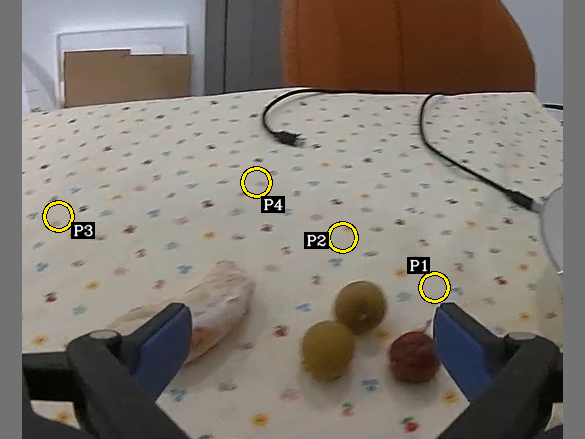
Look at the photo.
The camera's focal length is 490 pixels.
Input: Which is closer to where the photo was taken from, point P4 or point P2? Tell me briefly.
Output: Point P2 is closer to the camera.
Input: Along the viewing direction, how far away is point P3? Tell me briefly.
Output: About 12.2 inches.
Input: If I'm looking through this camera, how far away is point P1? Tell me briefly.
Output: It's roughly 10.8 inches from the lens.
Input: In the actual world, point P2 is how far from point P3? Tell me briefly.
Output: It's about 7.6 inches.
